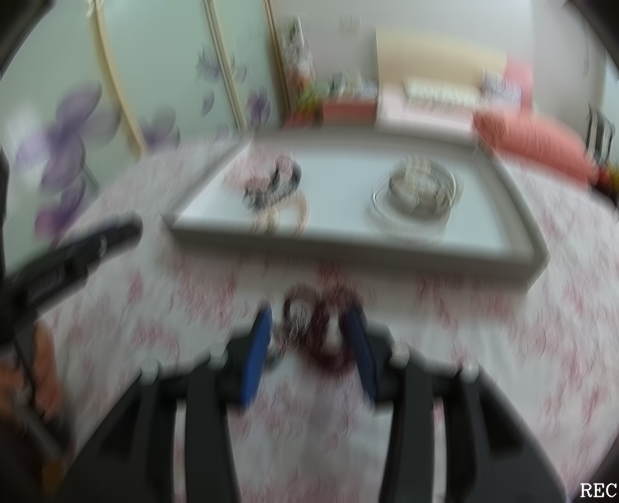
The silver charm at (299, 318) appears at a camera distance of 5.8in.
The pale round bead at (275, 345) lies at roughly 5.3in from the camera.
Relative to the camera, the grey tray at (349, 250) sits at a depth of 5.9in.
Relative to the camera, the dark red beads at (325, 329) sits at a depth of 5.5in.
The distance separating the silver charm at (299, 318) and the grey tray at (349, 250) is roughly 2.1in.
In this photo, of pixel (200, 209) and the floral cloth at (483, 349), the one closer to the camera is the floral cloth at (483, 349).
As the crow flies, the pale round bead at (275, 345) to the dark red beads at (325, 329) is 1.2in.
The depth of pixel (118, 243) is 4.8in.
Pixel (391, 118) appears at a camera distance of 45.5in.
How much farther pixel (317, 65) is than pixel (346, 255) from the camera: 58.7in.
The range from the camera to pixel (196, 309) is 6.4in.
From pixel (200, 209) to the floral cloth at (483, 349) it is 11.1in.
